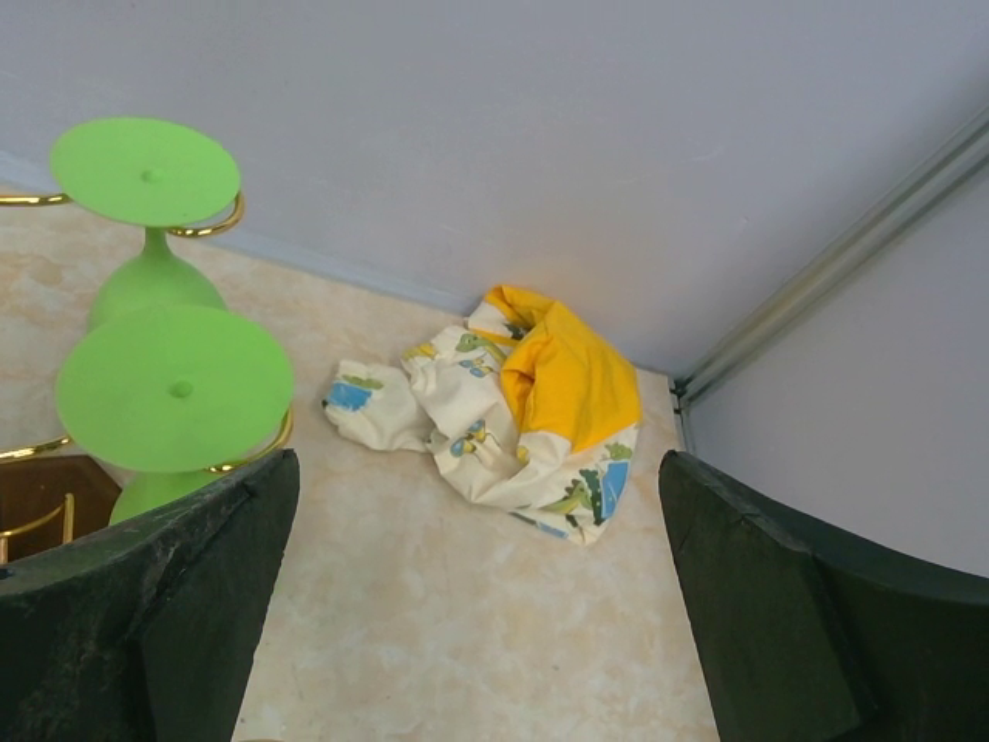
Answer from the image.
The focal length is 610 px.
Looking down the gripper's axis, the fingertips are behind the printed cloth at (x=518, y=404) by 24.2cm.
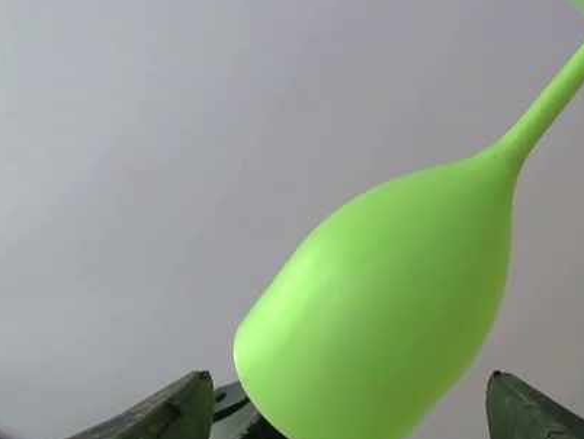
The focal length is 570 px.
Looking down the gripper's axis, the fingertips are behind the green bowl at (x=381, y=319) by 3.1cm.
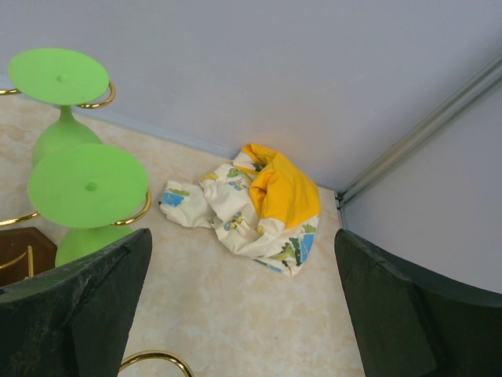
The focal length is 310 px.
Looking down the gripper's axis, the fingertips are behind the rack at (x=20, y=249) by 11.3cm.
